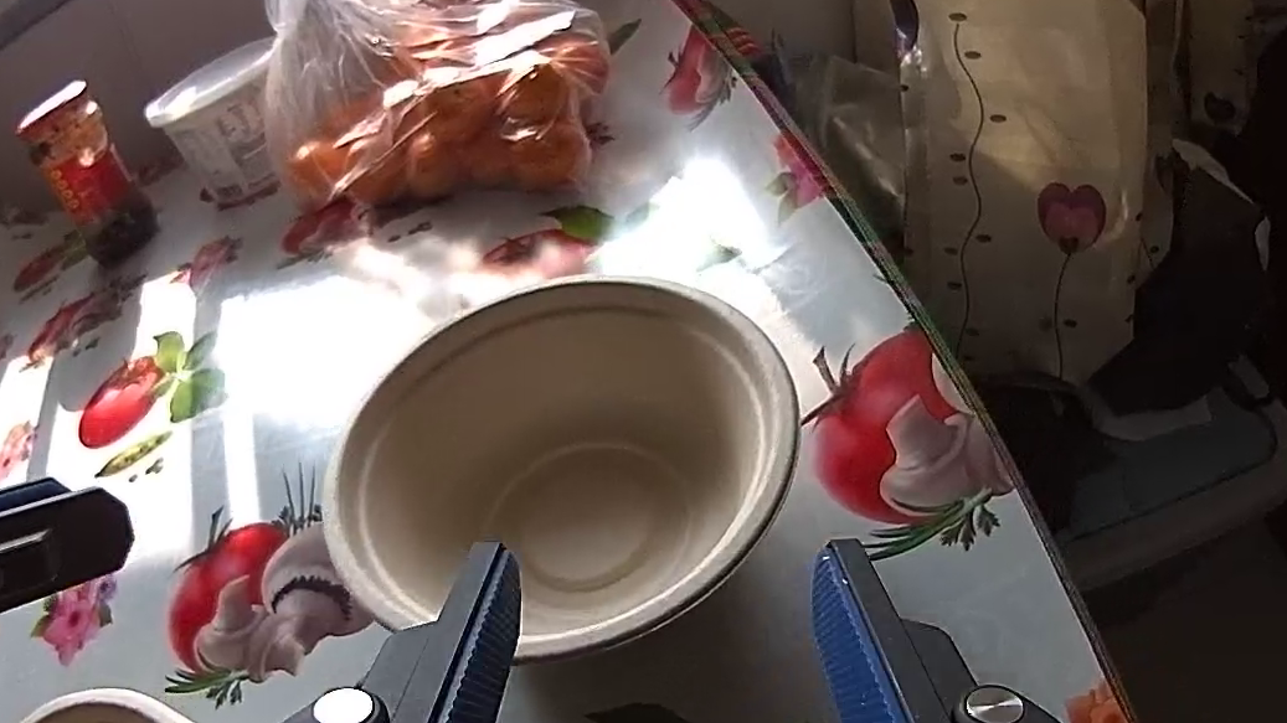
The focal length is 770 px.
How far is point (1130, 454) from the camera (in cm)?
54.7
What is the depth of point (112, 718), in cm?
15.9
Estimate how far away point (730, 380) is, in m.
0.22
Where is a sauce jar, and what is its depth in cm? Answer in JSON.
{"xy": [65, 133], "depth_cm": 40.6}
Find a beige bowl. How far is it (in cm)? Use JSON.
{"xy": [616, 429], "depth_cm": 25.0}
